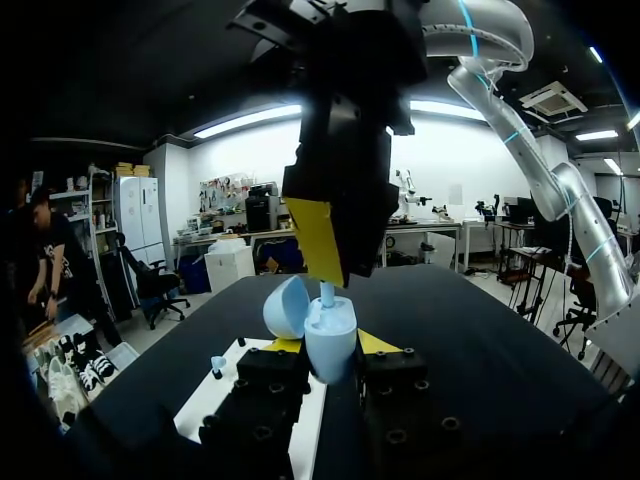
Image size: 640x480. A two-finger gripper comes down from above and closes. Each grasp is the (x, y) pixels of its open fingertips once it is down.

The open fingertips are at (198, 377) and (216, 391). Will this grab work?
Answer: No

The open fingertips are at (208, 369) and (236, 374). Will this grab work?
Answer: Yes

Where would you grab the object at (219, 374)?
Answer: [[201, 374], [242, 368]]

